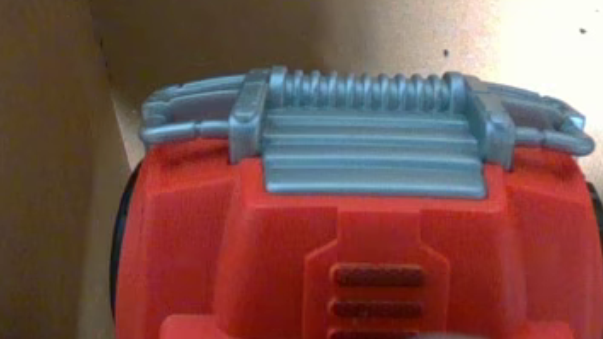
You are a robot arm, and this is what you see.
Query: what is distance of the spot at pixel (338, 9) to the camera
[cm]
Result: The spot at pixel (338, 9) sits about 16.2 cm away.
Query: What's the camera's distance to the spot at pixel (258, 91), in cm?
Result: Looks like 7.2 cm.
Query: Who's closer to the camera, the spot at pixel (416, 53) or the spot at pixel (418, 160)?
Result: The spot at pixel (418, 160), I think.
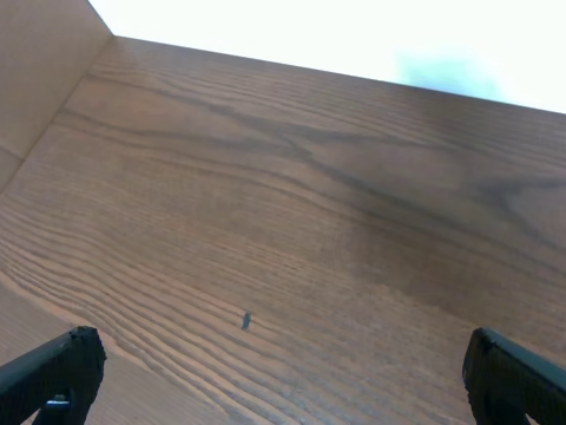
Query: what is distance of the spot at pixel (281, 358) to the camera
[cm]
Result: The spot at pixel (281, 358) sits about 31.5 cm away.
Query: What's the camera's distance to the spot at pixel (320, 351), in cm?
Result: Looks like 31.2 cm.
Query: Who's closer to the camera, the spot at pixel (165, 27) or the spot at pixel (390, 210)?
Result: The spot at pixel (390, 210), I think.
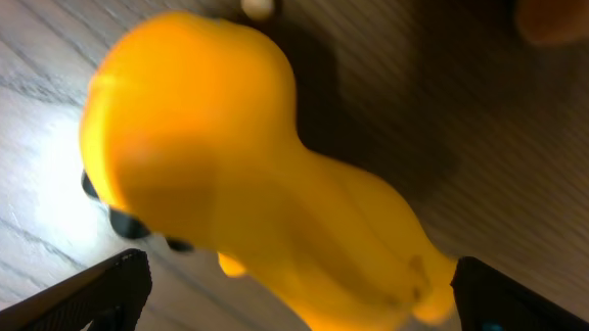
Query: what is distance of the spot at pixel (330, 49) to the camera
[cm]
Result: The spot at pixel (330, 49) sits about 13.7 cm away.
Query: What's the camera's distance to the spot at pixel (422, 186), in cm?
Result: Looks like 16.2 cm.
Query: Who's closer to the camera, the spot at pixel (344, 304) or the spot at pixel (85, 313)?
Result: The spot at pixel (85, 313), I think.
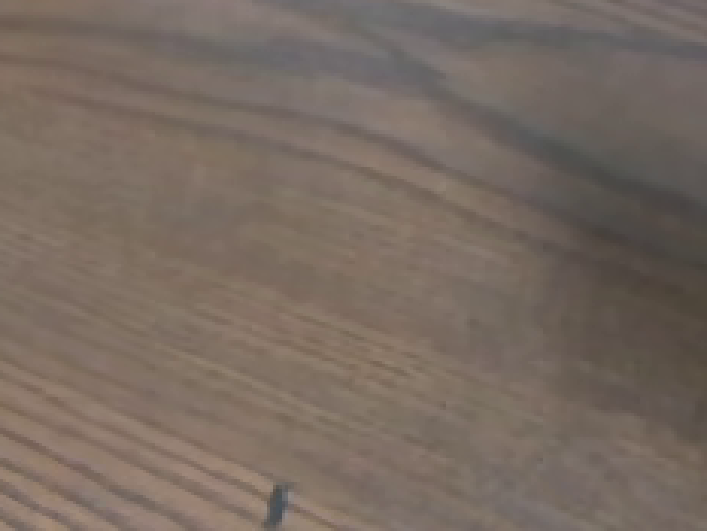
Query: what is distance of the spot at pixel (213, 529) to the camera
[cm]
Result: The spot at pixel (213, 529) sits about 34.0 cm away.
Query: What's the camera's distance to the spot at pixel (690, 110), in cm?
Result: Looks like 35.8 cm.
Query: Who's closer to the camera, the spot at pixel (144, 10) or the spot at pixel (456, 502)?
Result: The spot at pixel (456, 502), I think.
